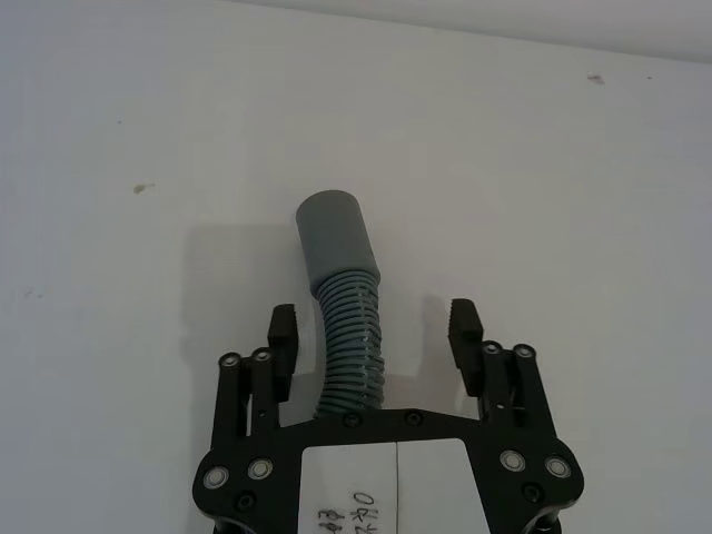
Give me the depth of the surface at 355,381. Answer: About 14.6 cm.
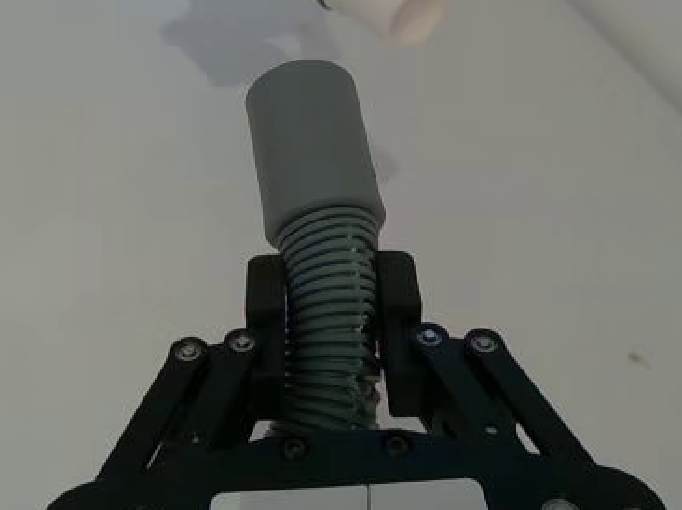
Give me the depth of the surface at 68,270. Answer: About 28.8 cm.
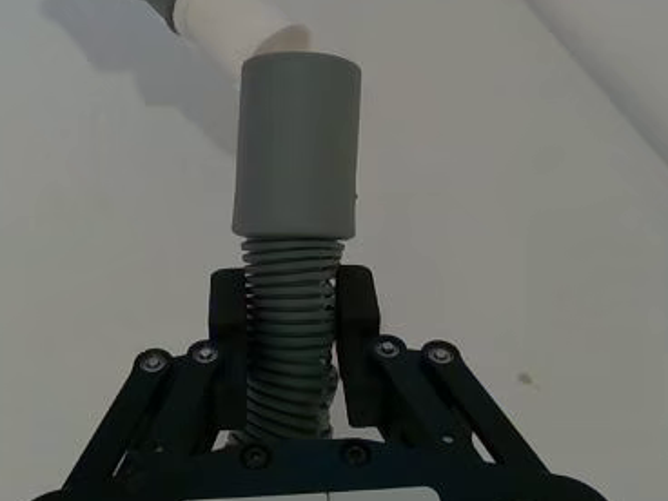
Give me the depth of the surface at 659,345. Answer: About 28.3 cm.
